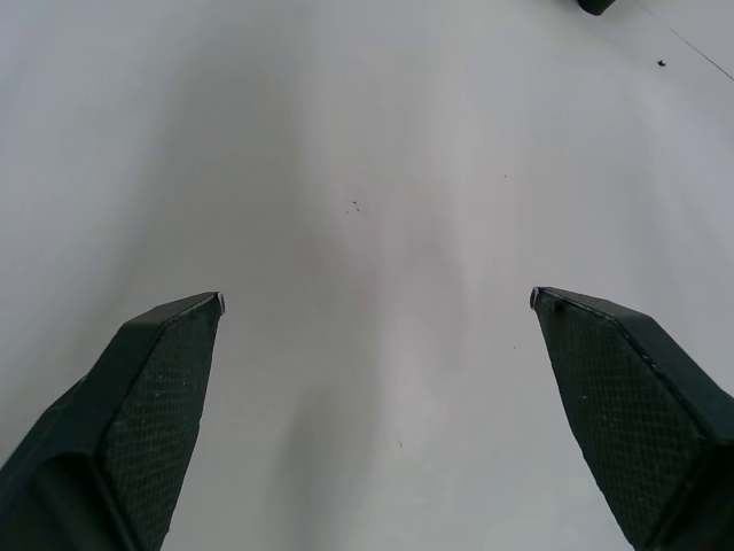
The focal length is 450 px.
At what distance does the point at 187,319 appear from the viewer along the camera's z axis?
0.266 feet

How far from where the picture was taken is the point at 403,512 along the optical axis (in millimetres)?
128

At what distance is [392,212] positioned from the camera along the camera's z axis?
0.562 feet

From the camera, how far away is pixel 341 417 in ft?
0.449

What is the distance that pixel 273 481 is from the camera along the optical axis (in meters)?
0.124

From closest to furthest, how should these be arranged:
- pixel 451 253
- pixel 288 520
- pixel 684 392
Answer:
pixel 684 392 < pixel 288 520 < pixel 451 253

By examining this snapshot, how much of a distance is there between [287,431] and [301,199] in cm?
8.1

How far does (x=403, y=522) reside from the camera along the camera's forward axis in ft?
0.417

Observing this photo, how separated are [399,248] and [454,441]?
68 mm

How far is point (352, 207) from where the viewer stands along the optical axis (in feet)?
0.554

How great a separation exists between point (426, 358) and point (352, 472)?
42mm

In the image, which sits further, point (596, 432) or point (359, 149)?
point (359, 149)

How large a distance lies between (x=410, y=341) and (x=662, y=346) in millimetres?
89

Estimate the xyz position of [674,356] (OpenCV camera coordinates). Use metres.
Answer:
(0.046, 0.012, 0.066)

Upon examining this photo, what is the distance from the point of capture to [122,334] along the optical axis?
70 millimetres

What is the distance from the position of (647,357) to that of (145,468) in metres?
0.074

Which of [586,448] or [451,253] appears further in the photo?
[451,253]

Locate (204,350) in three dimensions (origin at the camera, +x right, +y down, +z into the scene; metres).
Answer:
(-0.031, 0.015, 0.089)

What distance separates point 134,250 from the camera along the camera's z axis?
141 millimetres

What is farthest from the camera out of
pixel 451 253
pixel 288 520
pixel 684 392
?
pixel 451 253

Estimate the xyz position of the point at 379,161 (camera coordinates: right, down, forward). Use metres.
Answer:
(0.007, -0.045, 0.180)

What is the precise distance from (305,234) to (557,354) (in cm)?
9.5

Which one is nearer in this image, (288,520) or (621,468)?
(621,468)
